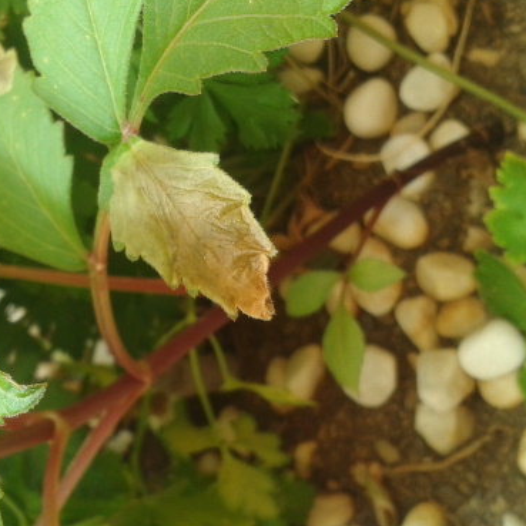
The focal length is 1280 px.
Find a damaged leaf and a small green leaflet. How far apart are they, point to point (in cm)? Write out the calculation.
Damaged leaf: pixel (191, 225), depth ≈ 25.9 cm
Small green leaflet: pixel (16, 158), depth ≈ 33.8 cm
Gap in the image plane ≈ 5.1 cm
Depth gap = 33.8 - 25.9 = 7.9 cm
Straight-line distance = √(gap in the image plane² + depth gap²) = √(5.1² + 7.9²) = 9.4 cm
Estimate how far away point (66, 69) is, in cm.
28.0
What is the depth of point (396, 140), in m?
0.422
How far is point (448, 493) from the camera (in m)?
0.419
